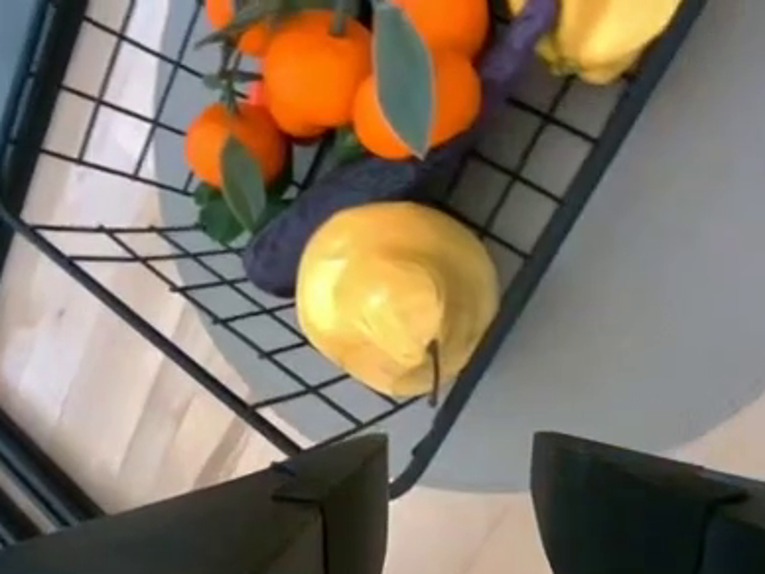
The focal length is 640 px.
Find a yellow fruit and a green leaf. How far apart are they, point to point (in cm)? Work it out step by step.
Yellow fruit: pixel (399, 277), depth: about 21.4 cm
Green leaf: pixel (241, 170), depth: about 27.8 cm
Gap across the image: about 8.8 cm
Depth gap = 27.8 - 21.4 = 6.4 cm
Straight-line distance = sqrt(gap across the image^2 + depth gap^2) = sqrt(8.8^2 + 6.4^2) = 10.9 cm
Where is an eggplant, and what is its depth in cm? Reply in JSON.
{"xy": [373, 180], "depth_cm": 25.8}
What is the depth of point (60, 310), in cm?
43.5
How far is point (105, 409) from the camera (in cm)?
42.1
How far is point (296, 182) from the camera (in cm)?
31.3
